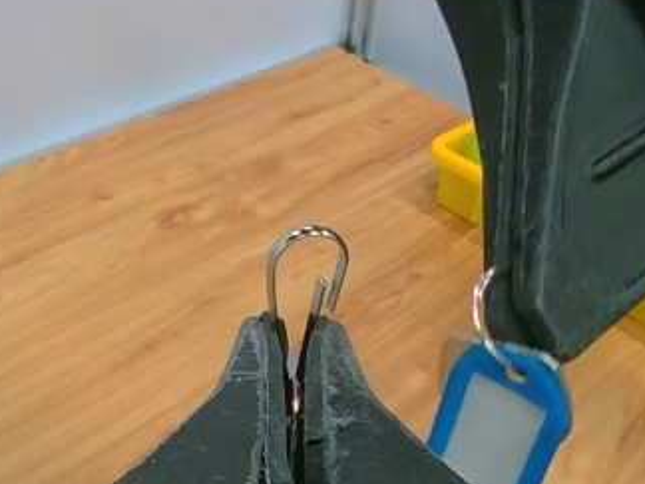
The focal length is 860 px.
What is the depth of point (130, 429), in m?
0.556
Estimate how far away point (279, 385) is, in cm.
11.3
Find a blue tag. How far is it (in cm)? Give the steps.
Pixel: (502, 417)
Opposite edges: (445, 390), (556, 448)
Size in pixels = sqrt((556 - 445)^2 + (448 - 390)^2) = 125 px
Real size: about 2.1 cm
Depth = focal length * real size / size in pixels = 860 * 2.1 / 125 = 14.4 cm
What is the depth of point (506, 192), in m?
0.160
